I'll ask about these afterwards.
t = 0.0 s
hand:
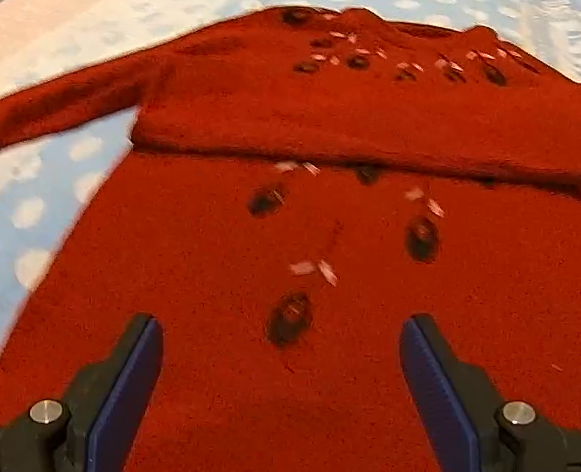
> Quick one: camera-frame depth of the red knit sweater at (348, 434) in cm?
Roughly 19.0 centimetres
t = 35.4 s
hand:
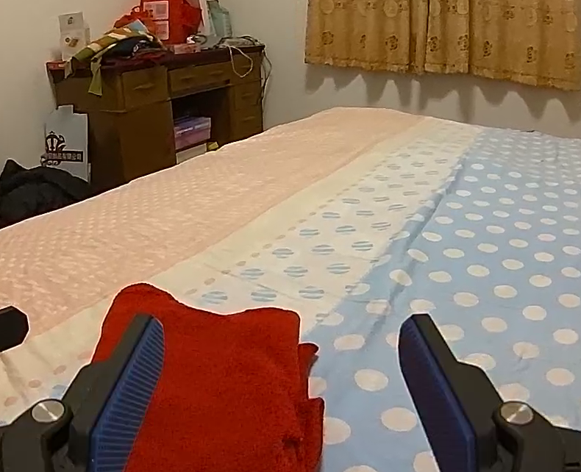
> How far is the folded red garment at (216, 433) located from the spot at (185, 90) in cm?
Roughly 212.9 centimetres
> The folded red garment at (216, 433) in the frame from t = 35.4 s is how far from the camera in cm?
Roughly 27.8 centimetres
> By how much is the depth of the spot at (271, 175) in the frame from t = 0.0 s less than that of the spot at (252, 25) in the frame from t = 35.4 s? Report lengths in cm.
234.6 centimetres
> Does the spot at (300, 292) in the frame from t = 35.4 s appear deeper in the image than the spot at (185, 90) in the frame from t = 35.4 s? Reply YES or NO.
NO
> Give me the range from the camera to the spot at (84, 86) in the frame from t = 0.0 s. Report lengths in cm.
Roughly 38.1 centimetres
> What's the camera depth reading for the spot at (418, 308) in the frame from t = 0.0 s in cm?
Roughly 22.8 centimetres
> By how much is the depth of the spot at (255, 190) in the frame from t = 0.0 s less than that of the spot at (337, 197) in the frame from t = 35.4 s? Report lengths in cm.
53.8 centimetres
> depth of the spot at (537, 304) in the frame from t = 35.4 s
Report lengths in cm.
Roughly 49.9 centimetres
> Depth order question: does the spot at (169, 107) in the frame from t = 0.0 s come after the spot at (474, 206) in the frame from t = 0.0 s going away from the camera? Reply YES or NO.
YES
